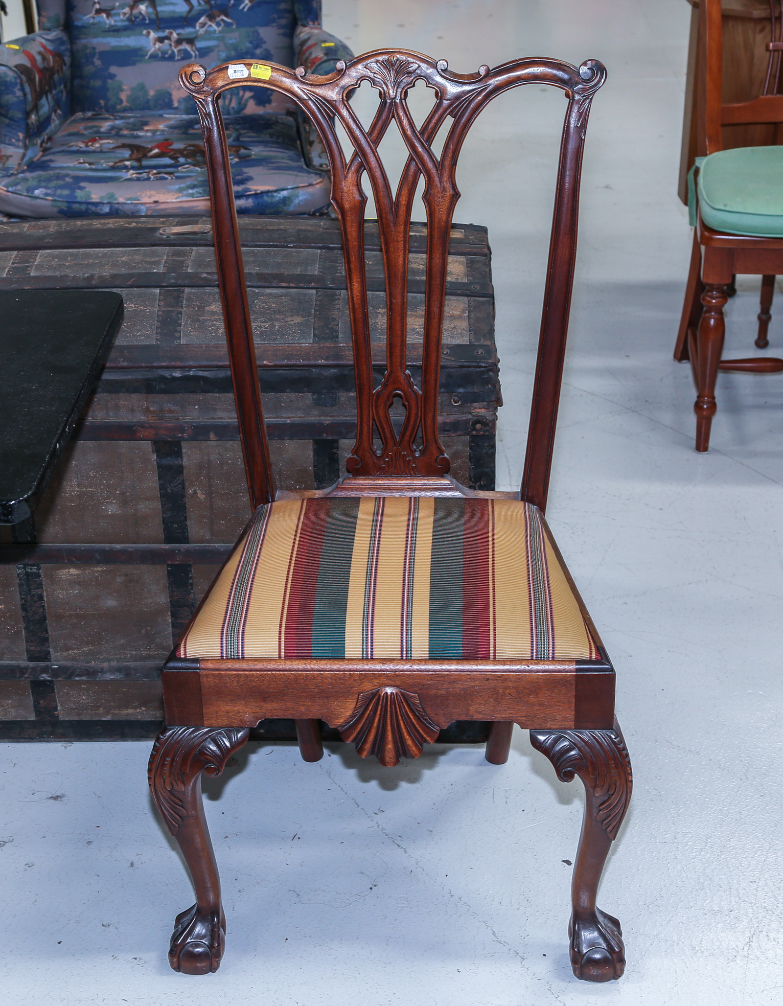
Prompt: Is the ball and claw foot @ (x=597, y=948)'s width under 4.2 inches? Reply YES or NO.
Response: YES

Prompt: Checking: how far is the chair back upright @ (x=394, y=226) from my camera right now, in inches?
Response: 80.5 inches

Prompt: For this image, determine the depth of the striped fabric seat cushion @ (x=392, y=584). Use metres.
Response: 1.958 metres

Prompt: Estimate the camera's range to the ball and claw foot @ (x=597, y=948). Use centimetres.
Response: 202.7 centimetres

